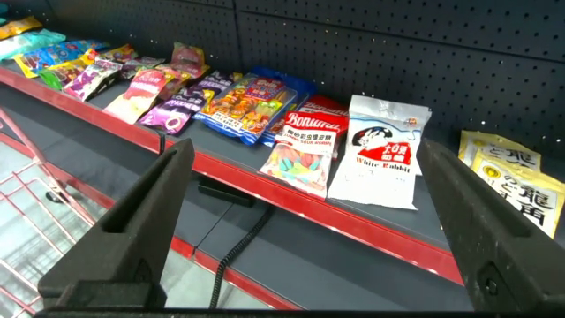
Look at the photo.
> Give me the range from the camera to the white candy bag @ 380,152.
Approximately 0.508 meters.
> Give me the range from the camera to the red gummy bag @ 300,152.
Approximately 0.529 meters.
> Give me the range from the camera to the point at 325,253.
Approximately 0.846 meters.
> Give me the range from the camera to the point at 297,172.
Approximately 0.513 meters.
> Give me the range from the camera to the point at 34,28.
Approximately 1.069 meters.
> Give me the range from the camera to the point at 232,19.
Approximately 0.697 meters.
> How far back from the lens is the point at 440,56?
Approximately 0.540 meters.
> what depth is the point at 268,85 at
Approximately 0.672 meters.
